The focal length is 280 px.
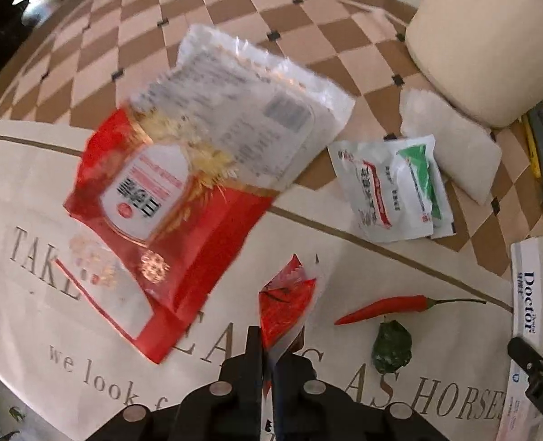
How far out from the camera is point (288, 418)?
2.48 inches

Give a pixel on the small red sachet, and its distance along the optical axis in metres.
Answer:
(284, 307), 0.111 metres

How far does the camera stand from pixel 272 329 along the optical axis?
102 millimetres

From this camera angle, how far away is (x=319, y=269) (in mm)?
170

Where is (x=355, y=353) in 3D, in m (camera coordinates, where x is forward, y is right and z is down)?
(0.157, 0.056, 0.085)

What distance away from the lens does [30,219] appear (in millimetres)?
165

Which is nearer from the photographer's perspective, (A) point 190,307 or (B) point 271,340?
(B) point 271,340

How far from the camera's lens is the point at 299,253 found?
0.171m

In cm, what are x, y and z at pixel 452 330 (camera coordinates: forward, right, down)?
(16.4, 14.1, 7.8)

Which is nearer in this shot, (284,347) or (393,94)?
(284,347)

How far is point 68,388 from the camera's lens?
0.135 metres

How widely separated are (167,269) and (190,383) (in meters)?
0.075

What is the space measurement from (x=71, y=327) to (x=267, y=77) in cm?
23.8

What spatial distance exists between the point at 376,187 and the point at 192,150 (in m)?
0.130

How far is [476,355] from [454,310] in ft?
0.164

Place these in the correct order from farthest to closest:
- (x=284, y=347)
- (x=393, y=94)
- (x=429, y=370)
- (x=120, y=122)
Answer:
(x=393, y=94) → (x=120, y=122) → (x=429, y=370) → (x=284, y=347)

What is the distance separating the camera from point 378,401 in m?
0.149

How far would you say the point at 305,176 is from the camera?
0.184 meters
